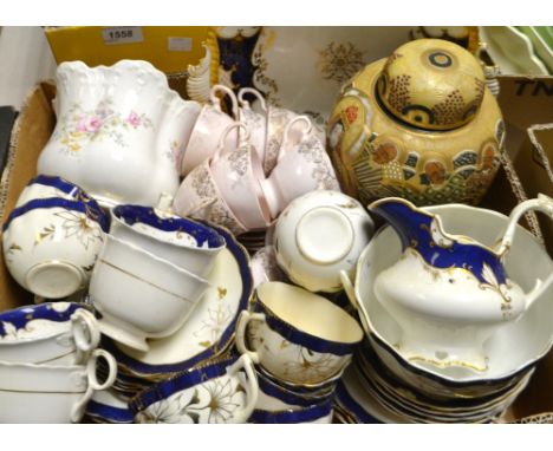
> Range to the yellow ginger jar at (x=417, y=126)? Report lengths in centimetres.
It's roughly 76.9 cm from the lens.
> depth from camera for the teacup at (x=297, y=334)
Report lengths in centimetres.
That's 71.7 cm.
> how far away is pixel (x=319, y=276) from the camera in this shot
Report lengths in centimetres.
That's 77.1 cm.
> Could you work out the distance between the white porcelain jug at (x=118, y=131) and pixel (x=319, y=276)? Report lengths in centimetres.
Close to 21.4 cm.
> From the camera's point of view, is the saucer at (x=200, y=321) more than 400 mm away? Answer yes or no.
Yes.
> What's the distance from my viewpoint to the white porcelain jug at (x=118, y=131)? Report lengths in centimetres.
I'd say 80.3 cm.
